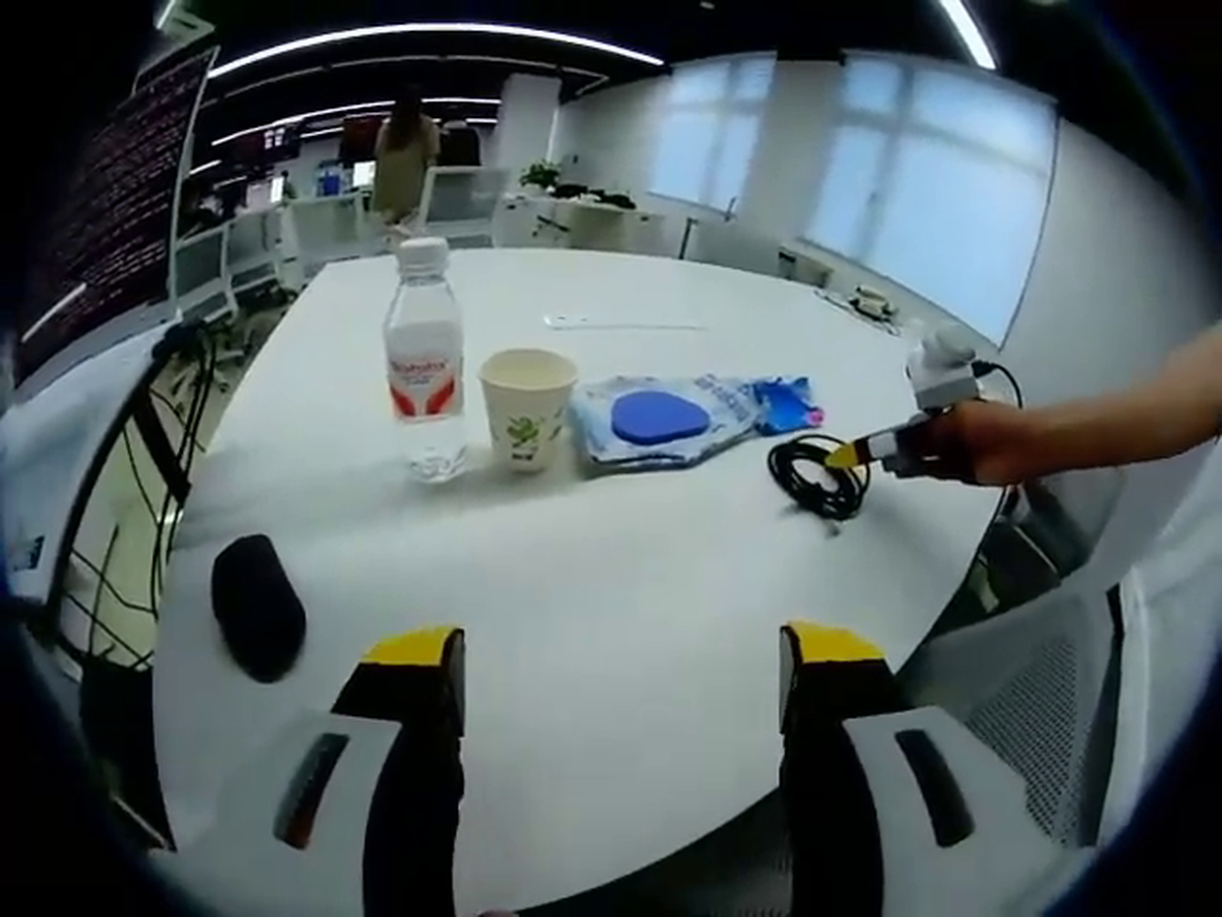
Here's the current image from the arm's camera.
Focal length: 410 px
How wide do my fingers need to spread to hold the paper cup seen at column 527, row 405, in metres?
About 0.059 m.
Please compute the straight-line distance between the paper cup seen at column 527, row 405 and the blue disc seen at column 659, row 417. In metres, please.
About 0.161 m.
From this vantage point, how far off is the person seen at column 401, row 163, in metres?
About 1.700 m.
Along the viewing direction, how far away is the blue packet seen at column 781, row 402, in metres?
About 0.489 m.
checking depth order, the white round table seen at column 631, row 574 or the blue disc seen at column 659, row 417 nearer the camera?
The white round table.
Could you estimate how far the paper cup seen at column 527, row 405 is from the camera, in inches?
About 10.8 in.
